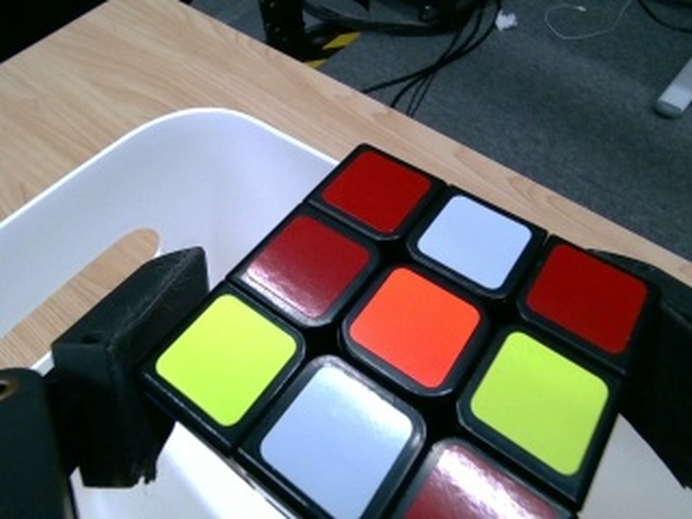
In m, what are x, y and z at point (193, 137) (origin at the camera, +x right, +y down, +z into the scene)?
(-0.061, -0.049, 0.190)

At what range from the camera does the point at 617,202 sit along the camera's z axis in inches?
42.74

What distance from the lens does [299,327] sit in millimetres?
71

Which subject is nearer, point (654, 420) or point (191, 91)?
point (654, 420)

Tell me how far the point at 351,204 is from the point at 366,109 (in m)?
0.328

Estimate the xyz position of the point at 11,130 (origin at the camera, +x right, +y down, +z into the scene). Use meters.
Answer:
(-0.284, -0.110, 0.402)

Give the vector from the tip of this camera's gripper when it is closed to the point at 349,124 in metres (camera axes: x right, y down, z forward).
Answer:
(-0.008, -0.116, 0.269)

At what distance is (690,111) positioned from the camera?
1.217m

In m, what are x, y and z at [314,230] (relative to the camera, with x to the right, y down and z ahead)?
(-0.005, -0.005, 0.080)

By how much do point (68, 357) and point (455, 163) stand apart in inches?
12.85

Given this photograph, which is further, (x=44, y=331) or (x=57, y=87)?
(x=57, y=87)

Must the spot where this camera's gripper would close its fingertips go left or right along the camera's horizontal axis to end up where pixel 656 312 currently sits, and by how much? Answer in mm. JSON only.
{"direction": "right", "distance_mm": 39}

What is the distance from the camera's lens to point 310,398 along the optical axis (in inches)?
2.57

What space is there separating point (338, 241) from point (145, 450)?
0.045 meters

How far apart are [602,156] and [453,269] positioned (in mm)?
1271

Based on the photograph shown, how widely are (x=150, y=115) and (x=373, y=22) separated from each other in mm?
1205

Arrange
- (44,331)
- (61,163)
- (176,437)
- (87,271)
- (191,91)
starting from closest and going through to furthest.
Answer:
(176,437), (44,331), (87,271), (61,163), (191,91)

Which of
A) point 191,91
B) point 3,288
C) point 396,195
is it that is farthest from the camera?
point 191,91

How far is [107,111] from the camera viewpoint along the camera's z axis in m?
0.407

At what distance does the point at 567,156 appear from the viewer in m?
1.161

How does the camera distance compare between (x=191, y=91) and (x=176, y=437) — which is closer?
(x=176, y=437)

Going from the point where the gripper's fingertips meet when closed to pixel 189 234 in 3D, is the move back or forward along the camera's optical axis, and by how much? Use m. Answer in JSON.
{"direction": "forward", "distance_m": 0.115}

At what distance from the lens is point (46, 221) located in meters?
0.169

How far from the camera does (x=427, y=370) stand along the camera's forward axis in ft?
0.219

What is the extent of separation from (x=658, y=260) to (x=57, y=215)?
1.094ft

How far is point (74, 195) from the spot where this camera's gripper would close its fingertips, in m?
0.128

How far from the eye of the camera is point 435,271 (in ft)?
0.250
